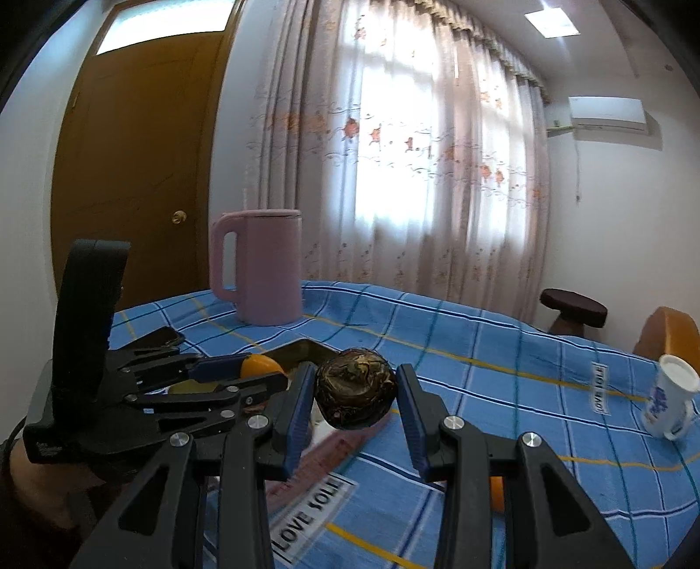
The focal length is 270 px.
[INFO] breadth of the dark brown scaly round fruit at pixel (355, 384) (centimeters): 3.6
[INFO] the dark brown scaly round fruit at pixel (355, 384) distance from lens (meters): 0.108
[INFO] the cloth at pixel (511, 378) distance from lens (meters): 0.333
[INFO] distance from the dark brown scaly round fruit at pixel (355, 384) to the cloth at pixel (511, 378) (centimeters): 33.2
